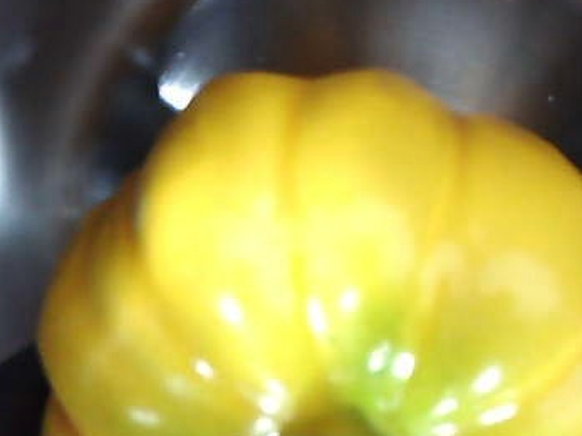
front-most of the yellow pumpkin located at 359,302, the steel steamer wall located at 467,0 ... the yellow pumpkin
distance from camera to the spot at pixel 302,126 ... 3.1 inches
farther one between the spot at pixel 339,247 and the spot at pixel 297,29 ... the spot at pixel 297,29
